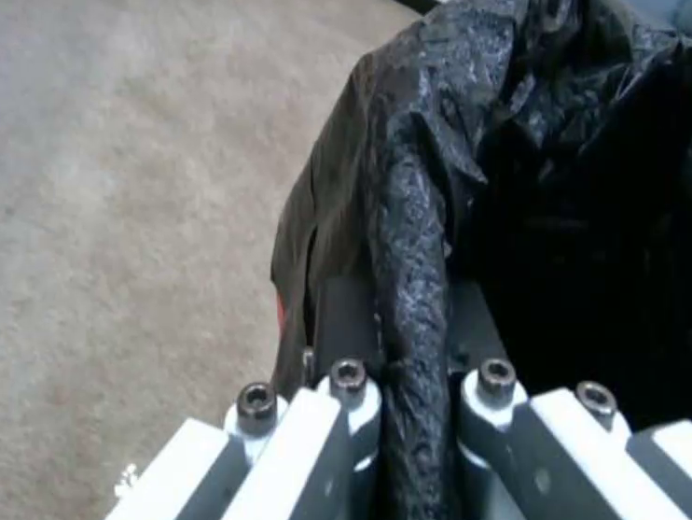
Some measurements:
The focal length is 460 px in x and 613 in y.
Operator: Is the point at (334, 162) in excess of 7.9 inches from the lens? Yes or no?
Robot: no
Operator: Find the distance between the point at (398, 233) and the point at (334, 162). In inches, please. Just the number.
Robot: 1.9
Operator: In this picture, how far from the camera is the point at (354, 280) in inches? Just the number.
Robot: 4.8
